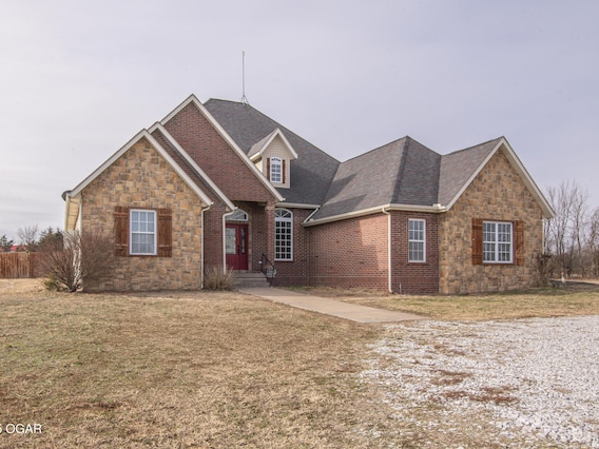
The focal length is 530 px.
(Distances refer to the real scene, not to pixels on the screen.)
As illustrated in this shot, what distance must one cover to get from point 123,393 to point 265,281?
15.2m

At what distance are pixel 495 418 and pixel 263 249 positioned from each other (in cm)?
1777

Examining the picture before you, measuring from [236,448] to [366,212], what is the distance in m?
15.5

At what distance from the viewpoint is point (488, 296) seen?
696 inches

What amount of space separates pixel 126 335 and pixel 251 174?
13.2 m

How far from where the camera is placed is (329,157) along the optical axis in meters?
28.0

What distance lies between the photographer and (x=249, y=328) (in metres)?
9.57

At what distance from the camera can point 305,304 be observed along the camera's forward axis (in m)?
14.1

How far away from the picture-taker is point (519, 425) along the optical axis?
182 inches

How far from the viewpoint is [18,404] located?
16.4 feet

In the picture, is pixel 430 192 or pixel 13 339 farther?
pixel 430 192

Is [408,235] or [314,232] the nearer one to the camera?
[408,235]

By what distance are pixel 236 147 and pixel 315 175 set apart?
19.8ft

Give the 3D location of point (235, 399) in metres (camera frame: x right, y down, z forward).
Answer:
(-0.64, 1.76, 5.33)

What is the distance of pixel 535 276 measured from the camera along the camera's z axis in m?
20.7

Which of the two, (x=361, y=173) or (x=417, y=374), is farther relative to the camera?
(x=361, y=173)

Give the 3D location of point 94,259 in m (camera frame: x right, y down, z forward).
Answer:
(-5.88, 1.01, 15.23)

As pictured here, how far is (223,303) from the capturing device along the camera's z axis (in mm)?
13195

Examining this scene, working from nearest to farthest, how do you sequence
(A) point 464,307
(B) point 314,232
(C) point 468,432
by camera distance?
1. (C) point 468,432
2. (A) point 464,307
3. (B) point 314,232

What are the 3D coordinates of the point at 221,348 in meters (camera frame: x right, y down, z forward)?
(-1.14, 1.83, 7.83)

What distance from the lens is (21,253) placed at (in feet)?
104

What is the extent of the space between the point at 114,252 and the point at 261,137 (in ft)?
37.4

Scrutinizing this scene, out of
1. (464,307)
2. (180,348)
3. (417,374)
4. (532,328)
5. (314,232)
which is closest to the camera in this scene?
(417,374)
